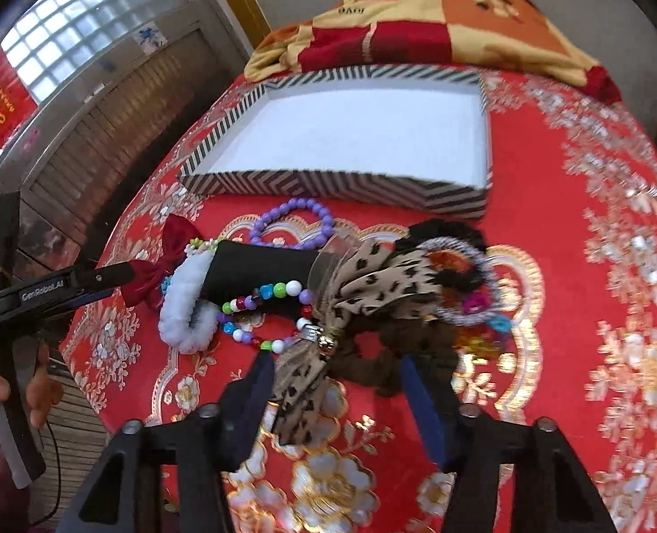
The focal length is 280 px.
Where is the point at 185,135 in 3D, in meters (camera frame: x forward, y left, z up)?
(0.462, 0.289, 0.272)

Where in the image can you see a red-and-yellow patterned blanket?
[441, 20]

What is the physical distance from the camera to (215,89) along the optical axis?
0.622m

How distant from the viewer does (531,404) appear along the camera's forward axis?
0.115 meters

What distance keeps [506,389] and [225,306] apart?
0.197 metres

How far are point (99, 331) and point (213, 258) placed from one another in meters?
0.242

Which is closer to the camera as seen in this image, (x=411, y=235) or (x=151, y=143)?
(x=411, y=235)

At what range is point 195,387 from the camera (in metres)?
0.186

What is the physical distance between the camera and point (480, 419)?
0.211ft

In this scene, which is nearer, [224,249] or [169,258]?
[224,249]

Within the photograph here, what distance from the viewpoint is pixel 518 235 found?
0.170 meters

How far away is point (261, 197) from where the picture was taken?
267mm

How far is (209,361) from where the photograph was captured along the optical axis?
0.194 m

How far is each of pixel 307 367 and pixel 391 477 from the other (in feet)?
0.277

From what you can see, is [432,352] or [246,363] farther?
[246,363]

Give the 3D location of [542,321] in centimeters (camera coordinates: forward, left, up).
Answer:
(13.6, -13.9, -3.3)

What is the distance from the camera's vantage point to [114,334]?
25.1cm

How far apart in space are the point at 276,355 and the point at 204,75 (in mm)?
779
